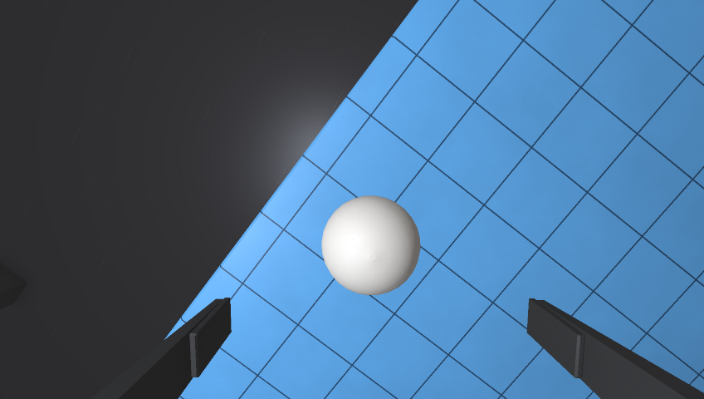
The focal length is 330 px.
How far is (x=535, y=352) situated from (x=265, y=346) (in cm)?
21.8

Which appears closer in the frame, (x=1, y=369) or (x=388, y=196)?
(x=388, y=196)

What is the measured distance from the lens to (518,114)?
0.25 meters

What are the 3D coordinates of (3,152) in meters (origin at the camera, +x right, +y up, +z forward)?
(-1.208, 0.163, 1.153)

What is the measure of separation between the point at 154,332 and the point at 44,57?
1014 millimetres

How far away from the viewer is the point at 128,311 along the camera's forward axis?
3.931 feet

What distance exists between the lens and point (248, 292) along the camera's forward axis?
0.27 metres

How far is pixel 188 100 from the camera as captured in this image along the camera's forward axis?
1.12 m

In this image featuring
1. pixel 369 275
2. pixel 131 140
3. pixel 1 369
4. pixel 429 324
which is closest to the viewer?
pixel 369 275

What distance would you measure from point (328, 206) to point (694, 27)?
297 mm

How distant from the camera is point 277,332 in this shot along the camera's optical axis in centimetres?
27.0

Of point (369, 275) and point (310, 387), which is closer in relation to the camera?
point (369, 275)

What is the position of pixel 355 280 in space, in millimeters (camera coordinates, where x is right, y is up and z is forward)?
(2, -49, 201)

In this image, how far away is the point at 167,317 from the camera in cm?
119.7

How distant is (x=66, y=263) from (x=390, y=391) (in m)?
1.39

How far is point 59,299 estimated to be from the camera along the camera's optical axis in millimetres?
1200

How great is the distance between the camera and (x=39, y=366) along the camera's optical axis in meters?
1.23
